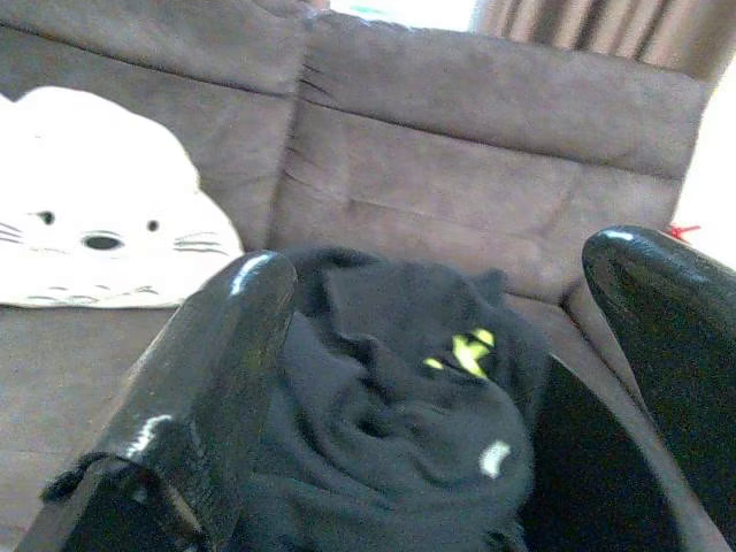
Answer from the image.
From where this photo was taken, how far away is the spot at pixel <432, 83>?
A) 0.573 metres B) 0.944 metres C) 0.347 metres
B
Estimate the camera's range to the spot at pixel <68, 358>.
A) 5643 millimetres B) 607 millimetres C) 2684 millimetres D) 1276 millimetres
B
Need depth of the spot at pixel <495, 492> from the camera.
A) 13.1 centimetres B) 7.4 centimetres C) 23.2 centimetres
C
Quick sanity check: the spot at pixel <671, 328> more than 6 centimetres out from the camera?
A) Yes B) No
A
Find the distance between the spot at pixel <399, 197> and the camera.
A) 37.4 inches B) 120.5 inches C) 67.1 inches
A
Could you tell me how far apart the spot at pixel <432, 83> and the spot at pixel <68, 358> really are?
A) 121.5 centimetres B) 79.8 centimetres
B
